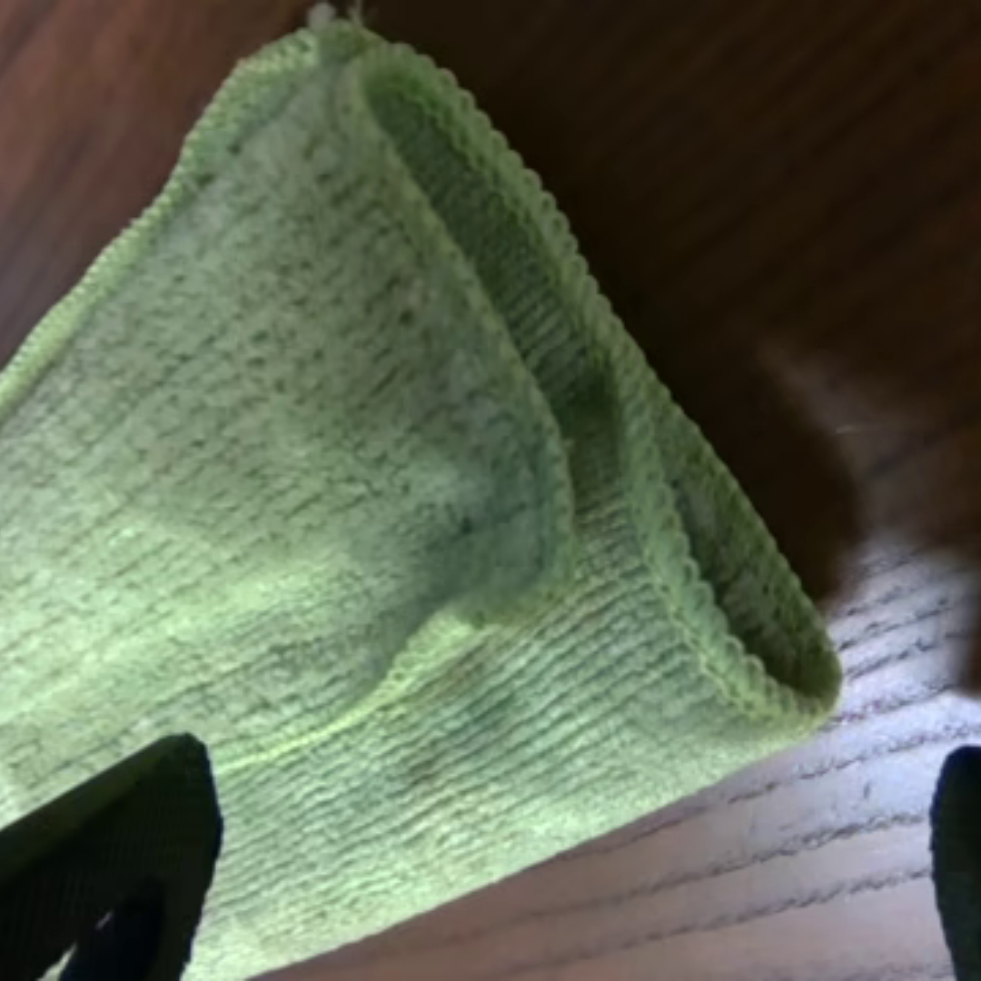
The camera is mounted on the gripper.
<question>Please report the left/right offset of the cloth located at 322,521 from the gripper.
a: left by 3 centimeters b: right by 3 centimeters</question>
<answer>a</answer>
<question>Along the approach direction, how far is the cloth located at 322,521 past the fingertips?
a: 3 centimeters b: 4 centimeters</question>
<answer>a</answer>
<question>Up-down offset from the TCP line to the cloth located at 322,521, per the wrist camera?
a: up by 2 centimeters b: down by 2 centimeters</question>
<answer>a</answer>
